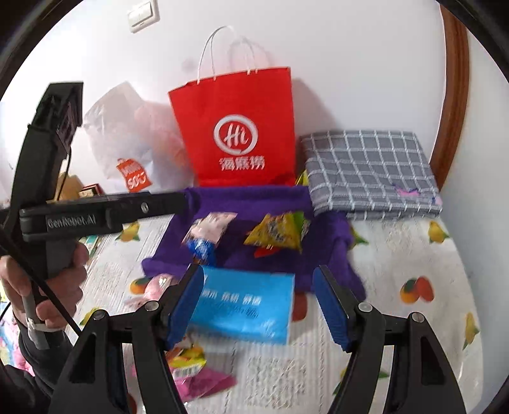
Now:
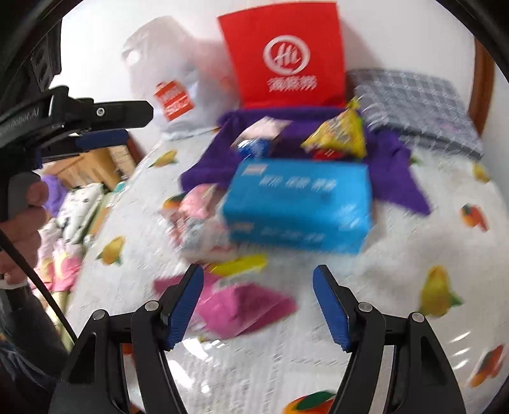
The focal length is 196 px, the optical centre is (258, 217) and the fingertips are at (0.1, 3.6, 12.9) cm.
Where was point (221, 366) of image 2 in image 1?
out of view
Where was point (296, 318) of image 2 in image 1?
[236, 389]
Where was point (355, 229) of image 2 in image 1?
[275, 337]
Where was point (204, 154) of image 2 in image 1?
[160, 243]
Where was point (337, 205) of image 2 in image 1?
[261, 319]
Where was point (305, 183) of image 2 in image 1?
[236, 298]
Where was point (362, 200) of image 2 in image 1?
[284, 314]
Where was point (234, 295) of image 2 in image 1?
[186, 382]
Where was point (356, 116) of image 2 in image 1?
[292, 217]
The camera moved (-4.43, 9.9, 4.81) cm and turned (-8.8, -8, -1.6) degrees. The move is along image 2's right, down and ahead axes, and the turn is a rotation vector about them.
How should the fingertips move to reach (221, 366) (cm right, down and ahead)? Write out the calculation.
In image 1: out of view, so can't triangulate
Depth ≈ 15.5 cm
Right of the camera ≈ -3.8 cm
Down from the camera ≈ 15.3 cm
Offset = (right, down, depth) - fingertips = (-3.8, 15.3, 15.5) - (0.1, 3.6, 12.9) = (-3.9, 11.7, 2.6) cm
Between the fingers? no
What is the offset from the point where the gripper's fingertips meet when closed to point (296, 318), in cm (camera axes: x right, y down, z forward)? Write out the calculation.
In image 1: (236, 389)
Lens distortion: too large to triangulate
Depth ≈ 17.3 cm
Right of the camera ≈ 3.7 cm
Down from the camera ≈ 10.1 cm
Offset = (right, down, depth) - fingertips = (3.7, 10.1, 17.3) - (0.1, 3.6, 12.9) = (3.6, 6.5, 4.4) cm
Between the fingers? no
